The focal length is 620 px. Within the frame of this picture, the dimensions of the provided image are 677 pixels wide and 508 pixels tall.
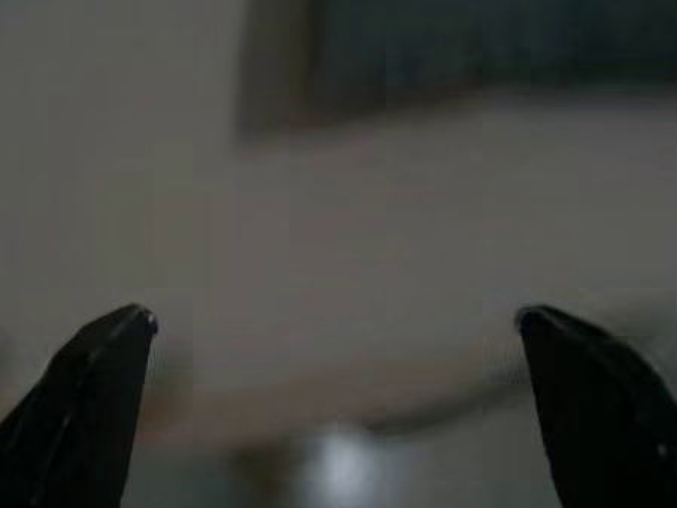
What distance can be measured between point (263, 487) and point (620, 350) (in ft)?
2.83

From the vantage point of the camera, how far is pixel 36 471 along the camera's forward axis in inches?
2.62

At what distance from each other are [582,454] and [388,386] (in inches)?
8.56

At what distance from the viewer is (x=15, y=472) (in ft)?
0.22

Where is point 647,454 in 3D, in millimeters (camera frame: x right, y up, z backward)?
(36, -24, -74)

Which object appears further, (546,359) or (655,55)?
(655,55)

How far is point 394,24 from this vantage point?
25.8cm

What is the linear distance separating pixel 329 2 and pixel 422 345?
0.16 meters

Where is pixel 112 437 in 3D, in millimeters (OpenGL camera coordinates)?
(-32, -26, -85)

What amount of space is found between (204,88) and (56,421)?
0.27 meters

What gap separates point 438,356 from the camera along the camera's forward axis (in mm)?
296

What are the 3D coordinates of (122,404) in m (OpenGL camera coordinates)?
(-0.033, -0.023, -0.090)

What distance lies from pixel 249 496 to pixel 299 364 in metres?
0.66

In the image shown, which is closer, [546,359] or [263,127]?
[546,359]

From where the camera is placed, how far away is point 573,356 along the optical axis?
94 millimetres

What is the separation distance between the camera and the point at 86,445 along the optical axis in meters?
0.08

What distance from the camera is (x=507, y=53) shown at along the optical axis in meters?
0.27

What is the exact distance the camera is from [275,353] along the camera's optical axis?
0.922 feet

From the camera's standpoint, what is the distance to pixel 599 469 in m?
0.08

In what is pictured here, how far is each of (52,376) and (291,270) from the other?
0.21 metres
